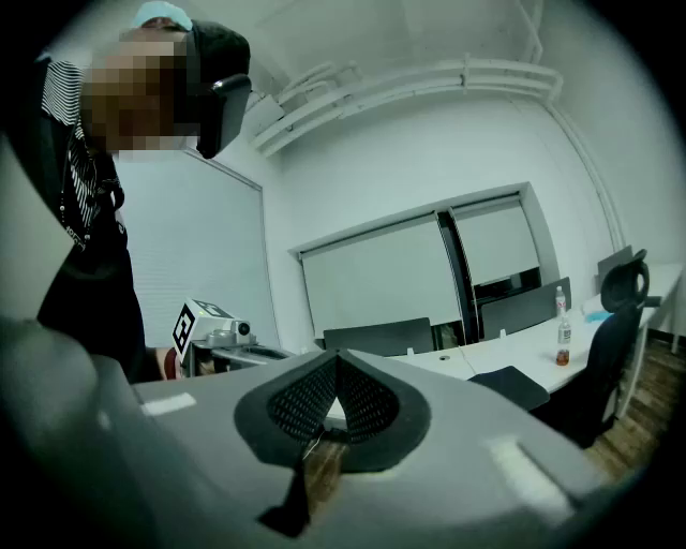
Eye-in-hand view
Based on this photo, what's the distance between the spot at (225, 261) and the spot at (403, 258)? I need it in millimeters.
1123 millimeters

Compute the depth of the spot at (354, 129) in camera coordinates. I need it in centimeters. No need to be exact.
114 centimeters

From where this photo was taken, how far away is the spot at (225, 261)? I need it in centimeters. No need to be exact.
80 centimeters

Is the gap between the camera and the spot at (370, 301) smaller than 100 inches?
yes

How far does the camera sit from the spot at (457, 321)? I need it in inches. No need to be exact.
37 inches

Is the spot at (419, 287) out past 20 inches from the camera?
yes

